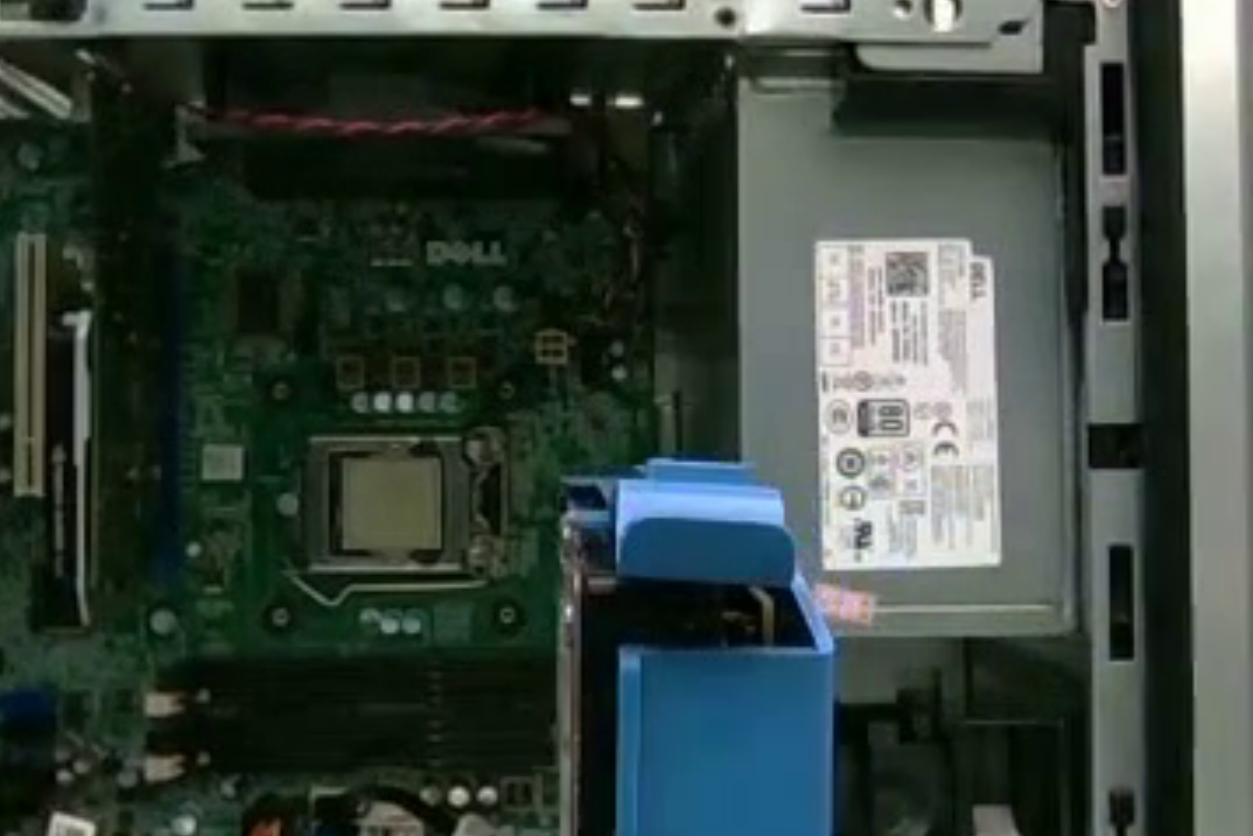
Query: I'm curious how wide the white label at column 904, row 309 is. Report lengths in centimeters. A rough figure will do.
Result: 4 centimeters.
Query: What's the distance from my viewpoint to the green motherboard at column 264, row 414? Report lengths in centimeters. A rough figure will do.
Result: 46 centimeters.
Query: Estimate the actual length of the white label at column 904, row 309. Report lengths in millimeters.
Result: 77 millimeters.
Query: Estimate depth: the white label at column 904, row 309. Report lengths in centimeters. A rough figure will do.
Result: 33 centimeters.
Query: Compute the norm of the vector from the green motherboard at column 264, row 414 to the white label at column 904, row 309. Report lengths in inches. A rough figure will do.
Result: 9 inches.
